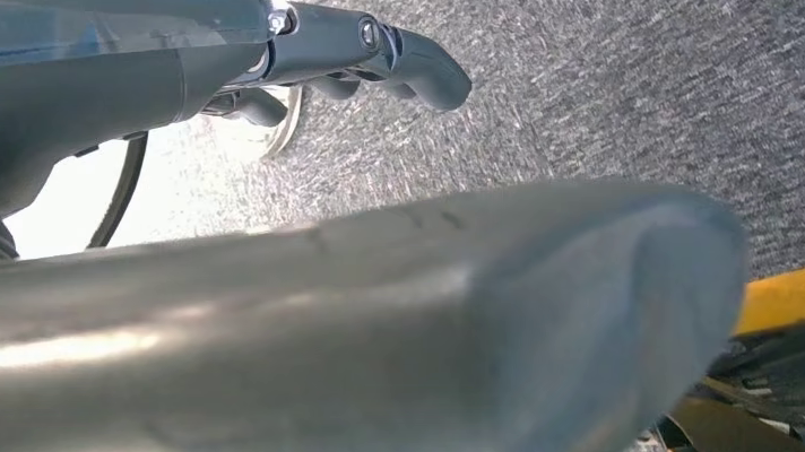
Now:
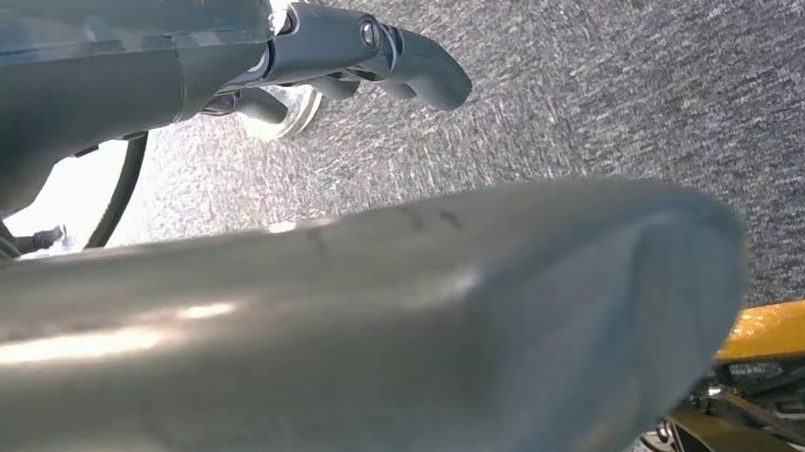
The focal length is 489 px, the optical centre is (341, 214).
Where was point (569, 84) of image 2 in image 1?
[530, 90]
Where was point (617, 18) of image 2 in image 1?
[570, 27]
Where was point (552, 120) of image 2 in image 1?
[517, 125]
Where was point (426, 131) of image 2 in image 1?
[401, 143]
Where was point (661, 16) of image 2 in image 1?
[609, 23]
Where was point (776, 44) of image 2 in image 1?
[712, 44]
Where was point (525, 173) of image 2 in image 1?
[496, 178]
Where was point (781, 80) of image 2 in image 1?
[720, 77]
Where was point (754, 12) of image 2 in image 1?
[691, 16]
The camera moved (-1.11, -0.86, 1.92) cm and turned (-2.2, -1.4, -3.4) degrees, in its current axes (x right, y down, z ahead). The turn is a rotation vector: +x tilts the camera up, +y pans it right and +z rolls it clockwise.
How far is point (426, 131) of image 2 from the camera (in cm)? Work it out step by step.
In image 1: (401, 143)
Lens distortion: small
With the camera's turn undone = (401, 143) rotated by (2.2, 1.4, 3.4) degrees = (418, 128)
Shift in x = 418 - 426 = -8 px, too small to triangulate
Depth by eye ≈ 79.7 cm
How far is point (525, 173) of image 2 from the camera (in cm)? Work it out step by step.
In image 1: (496, 178)
Lens distortion: small
With the camera's turn undone = (496, 178) rotated by (2.2, 1.4, 3.4) degrees = (512, 168)
Shift in x = 512 - 525 = -13 px
Pixels from centre = 512 - 341 = 171 px
Depth = (focal length · move right - pixels from centre · move ahead) / shift = (489 · (-1.11) - 171 · 1.92) / (-13) = (-542.79 - 328.32) / (-13) = -871.11 / (-13) = 67.0 cm
